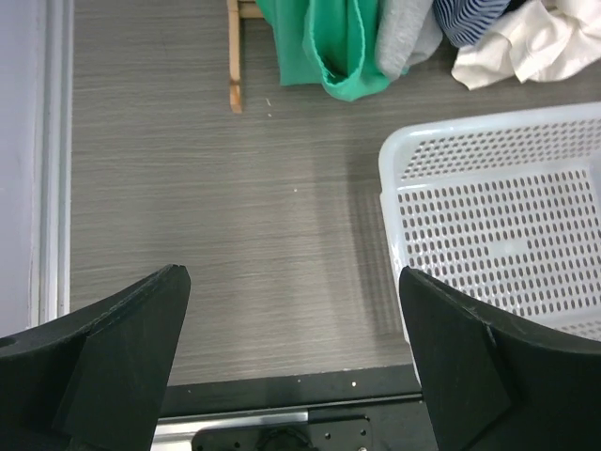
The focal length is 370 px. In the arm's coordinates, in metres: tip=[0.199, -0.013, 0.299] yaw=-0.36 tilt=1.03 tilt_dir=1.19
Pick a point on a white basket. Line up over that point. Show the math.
White basket: pixel (491, 207)
Spot straight below the gripper: (284, 279)
Error right in the image ≈ 0.256 m
Error up in the image ≈ 0.089 m
Image right, in the arm's axes = (cos(yaw), sin(yaw)) = (cos(-0.36), sin(-0.36)) = (0.936, -0.352)
Image up, in the arm's axes = (-sin(yaw), cos(yaw)) = (0.352, 0.936)
Move = error right · image right + error up · image up = 0.256 · (0.936, -0.352) + 0.089 · (0.352, 0.936) = (0.271, -0.007) m
Goal = tip + move = (0.199, -0.013) + (0.271, -0.007) = (0.470, -0.020) m
Length of the move = √(0.271² + (-0.007)²) = 0.271 m
Lined up to begin with (within 0.02 m)? 0.271 ≥ 0.02, so no
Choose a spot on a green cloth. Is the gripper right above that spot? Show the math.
Green cloth: pixel (324, 37)
Spot straight below the gripper: (284, 279)
Error right in the image ≈ 0.027 m
Error up in the image ≈ 0.182 m
Image right, in the arm's axes = (cos(yaw), sin(yaw)) = (cos(-0.36), sin(-0.36)) = (0.936, -0.352)
Image up, in the arm's axes = (-sin(yaw), cos(yaw)) = (0.352, 0.936)
Move = error right · image right + error up · image up = 0.027 · (0.936, -0.352) + 0.182 · (0.352, 0.936) = (0.089, 0.161) m
Goal = tip + move = (0.199, -0.013) + (0.089, 0.161) = (0.288, 0.148) m
Length of the move = √(0.089² + 0.161²) = 0.184 m
Lined up (within 0.02 m)? 0.184 ≥ 0.02, so no
